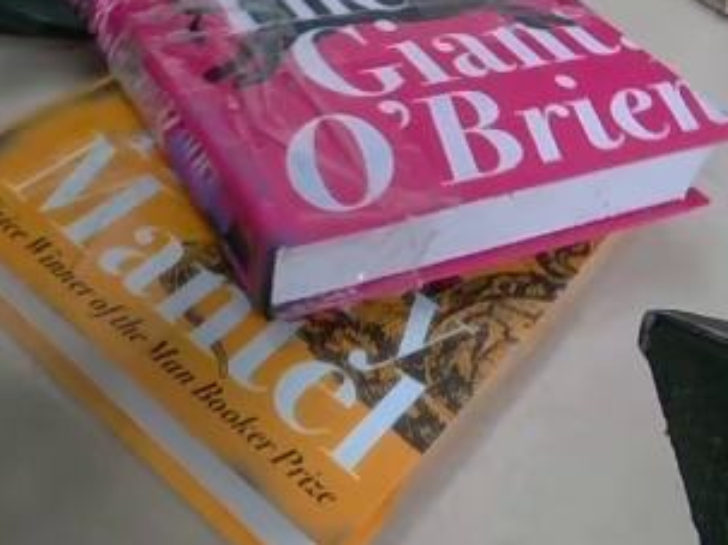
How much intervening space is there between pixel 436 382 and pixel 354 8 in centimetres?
12.7

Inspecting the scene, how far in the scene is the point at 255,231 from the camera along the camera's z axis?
234 millimetres

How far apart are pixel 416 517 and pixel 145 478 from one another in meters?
0.08

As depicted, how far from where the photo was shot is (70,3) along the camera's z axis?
32.5cm

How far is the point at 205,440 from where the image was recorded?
0.23 meters

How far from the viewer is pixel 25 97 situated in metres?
0.32

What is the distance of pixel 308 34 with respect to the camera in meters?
0.29

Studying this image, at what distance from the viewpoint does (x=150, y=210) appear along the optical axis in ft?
0.90

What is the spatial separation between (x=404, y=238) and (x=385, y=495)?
6.5 cm

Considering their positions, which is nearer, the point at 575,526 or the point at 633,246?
the point at 575,526

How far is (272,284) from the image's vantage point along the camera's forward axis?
0.24 meters

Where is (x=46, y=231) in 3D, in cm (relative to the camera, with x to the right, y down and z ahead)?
(-8.9, -1.1, 25.8)

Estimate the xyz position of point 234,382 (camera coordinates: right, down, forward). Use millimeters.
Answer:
(-34, 29, 246)

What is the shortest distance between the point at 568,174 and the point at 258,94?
88 millimetres

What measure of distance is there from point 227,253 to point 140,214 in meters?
0.03

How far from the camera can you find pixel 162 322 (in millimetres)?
251

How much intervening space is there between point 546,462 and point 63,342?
0.15m

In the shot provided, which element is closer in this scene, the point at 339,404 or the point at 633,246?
the point at 339,404

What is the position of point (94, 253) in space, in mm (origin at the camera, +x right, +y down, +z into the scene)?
(-75, -5, 258)

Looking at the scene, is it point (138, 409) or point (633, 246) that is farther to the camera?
point (633, 246)

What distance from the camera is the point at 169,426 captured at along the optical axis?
23.6 cm
